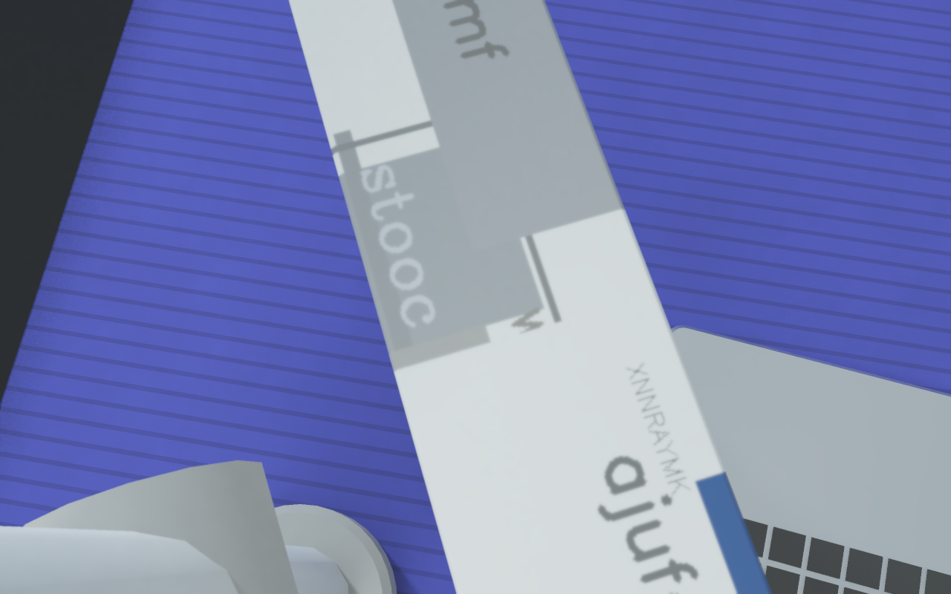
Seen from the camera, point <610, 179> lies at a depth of 0.175 m.
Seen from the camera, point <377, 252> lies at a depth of 0.171 m.
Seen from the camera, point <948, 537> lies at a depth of 0.428 m.
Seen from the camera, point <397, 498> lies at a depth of 0.444 m.
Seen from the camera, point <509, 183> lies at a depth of 0.175 m.
